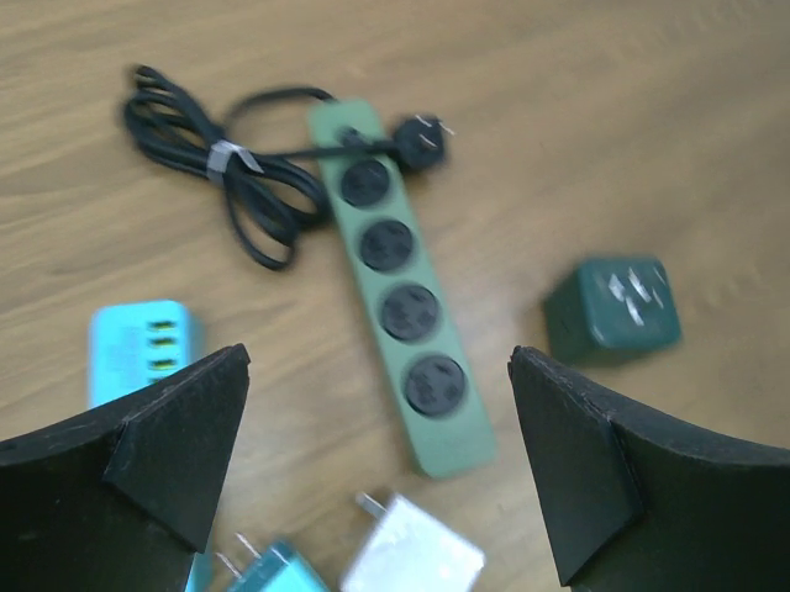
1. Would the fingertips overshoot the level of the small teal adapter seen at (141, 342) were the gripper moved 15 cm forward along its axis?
yes
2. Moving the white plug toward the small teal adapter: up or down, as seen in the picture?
up
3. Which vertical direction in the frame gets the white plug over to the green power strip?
up
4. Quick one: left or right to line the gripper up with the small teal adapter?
left
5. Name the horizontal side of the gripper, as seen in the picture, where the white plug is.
right
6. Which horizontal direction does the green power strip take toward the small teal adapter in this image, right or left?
left
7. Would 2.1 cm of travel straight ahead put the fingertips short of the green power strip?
yes
